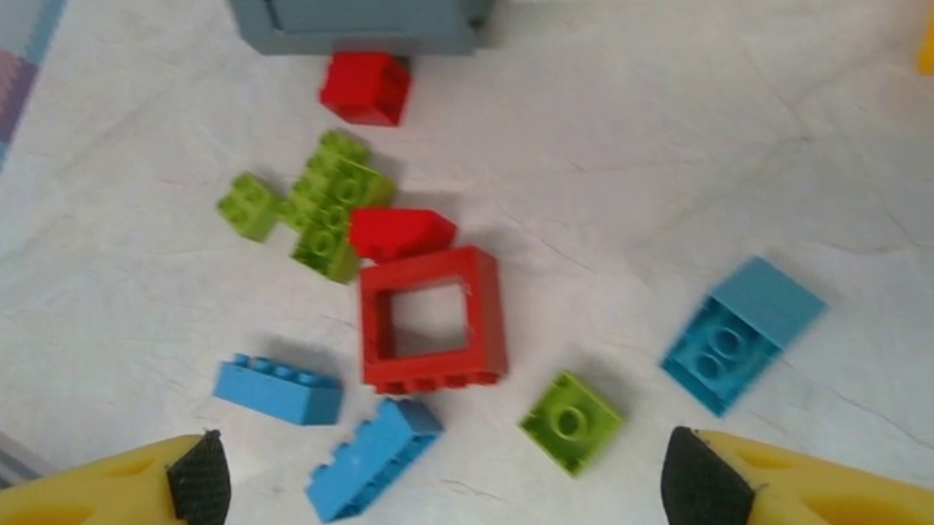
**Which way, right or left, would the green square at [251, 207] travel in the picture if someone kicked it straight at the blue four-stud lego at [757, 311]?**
right

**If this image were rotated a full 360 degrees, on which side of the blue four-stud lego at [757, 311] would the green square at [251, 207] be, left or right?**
left

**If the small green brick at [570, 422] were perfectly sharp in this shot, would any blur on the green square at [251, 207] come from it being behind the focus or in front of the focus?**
behind the focus

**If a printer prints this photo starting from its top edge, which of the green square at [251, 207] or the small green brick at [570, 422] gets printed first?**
the green square

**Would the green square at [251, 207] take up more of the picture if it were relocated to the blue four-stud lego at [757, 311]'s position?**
yes

